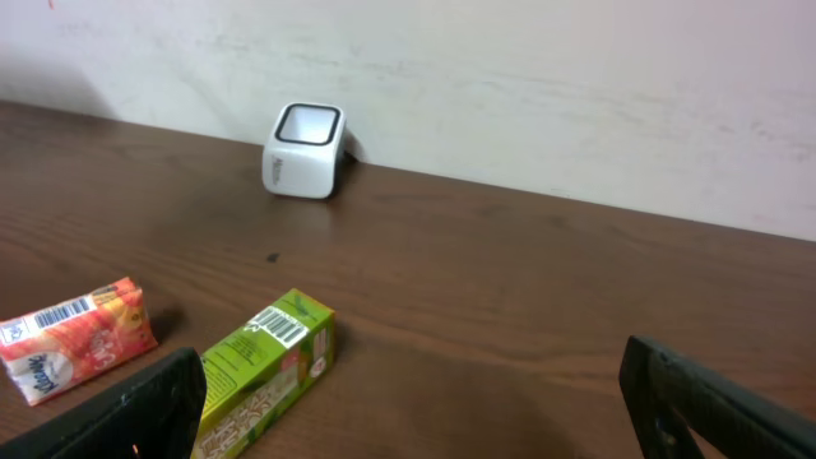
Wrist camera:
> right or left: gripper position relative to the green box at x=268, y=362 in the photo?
right
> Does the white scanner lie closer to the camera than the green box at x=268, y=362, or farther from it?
farther
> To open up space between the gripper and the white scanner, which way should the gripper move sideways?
right
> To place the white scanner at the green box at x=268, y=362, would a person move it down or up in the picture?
down
